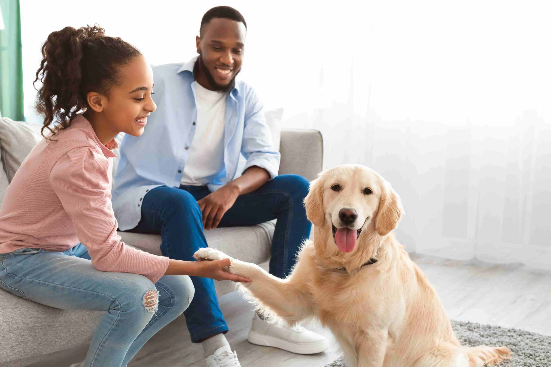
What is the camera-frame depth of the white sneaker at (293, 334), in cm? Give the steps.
Edge pixels: (250, 327), (327, 349)
Real size across the view ≈ 34.8 cm
Size in pixels = √((327 - 250)² + (349 - 327)²) = 80 px
Focal length ≈ 470 px
Distance from the camera = focal length · real size / size in pixels = 470 · 34.8 / 80 = 204.4 cm
